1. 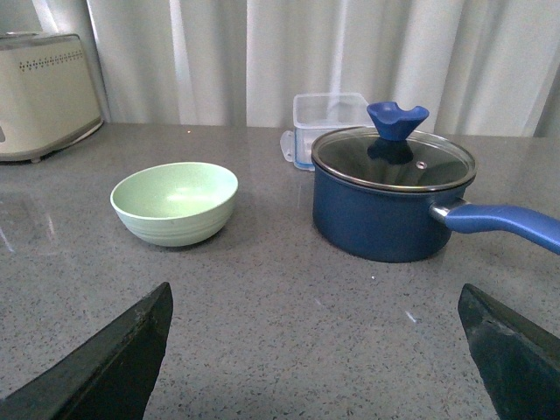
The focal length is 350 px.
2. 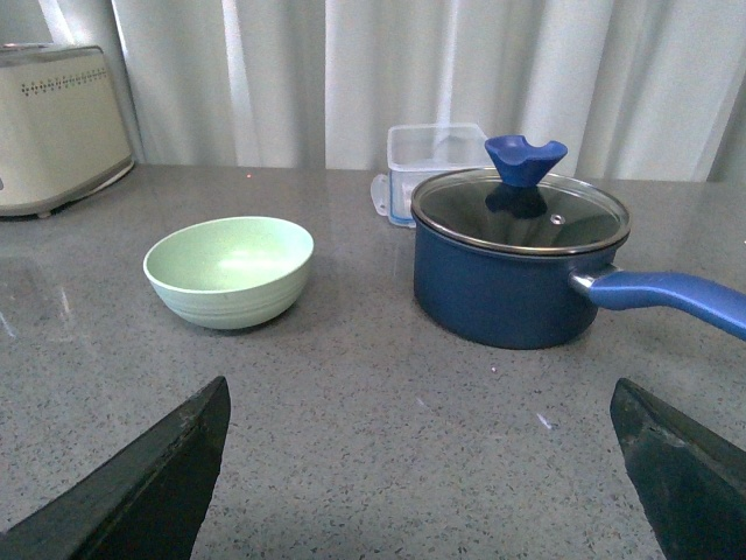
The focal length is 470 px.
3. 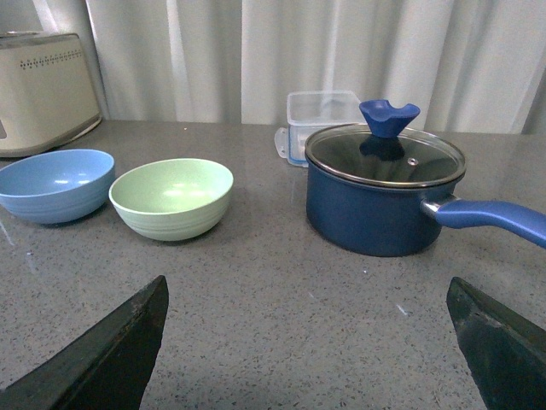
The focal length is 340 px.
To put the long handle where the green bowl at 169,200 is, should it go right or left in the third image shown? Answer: left
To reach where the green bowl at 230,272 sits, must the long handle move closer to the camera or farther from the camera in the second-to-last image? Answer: farther
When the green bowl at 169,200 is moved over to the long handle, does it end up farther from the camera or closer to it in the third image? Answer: closer
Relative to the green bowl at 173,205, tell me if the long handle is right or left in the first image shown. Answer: right
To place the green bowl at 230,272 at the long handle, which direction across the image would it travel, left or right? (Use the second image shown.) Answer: right
